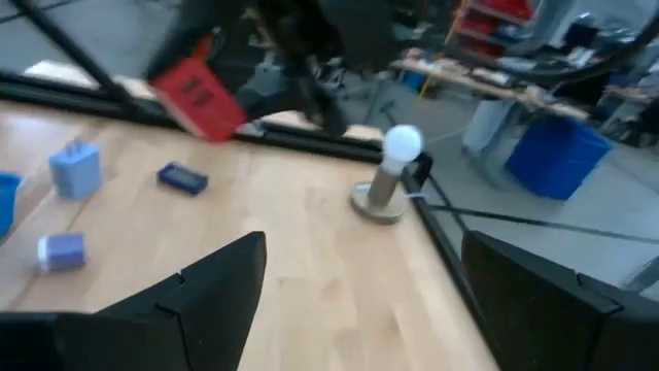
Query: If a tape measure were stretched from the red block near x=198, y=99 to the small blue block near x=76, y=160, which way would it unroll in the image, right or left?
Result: left
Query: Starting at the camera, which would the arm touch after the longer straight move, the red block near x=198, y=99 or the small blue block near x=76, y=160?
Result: the small blue block
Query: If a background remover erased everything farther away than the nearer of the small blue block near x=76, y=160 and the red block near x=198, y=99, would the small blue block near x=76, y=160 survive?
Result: no
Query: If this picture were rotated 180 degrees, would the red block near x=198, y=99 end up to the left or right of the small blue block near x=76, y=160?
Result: left
